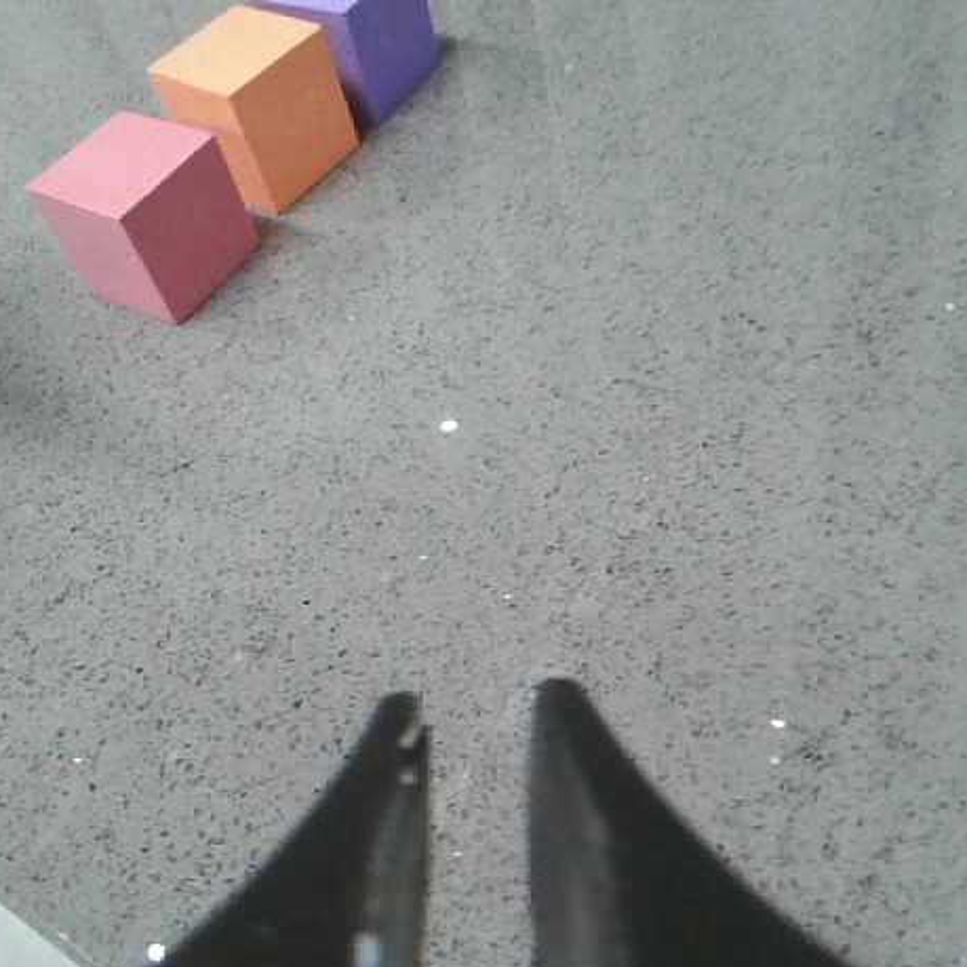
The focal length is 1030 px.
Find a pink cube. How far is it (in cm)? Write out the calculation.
Position in the image: (140, 205)
Edge pixels: (89, 135), (212, 290)
Size in the image = √((212 − 89)² + (290 − 135)²) = 198 px
Actual size ≈ 8.2 cm
Depth = focal length × actual size / size in the image = 1030 × 8.2 / 198 = 42.7 cm
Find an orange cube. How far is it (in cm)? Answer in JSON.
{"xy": [253, 79], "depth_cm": 45.5}
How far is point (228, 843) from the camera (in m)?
0.304
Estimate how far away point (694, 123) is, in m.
0.479
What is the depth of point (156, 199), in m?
0.425
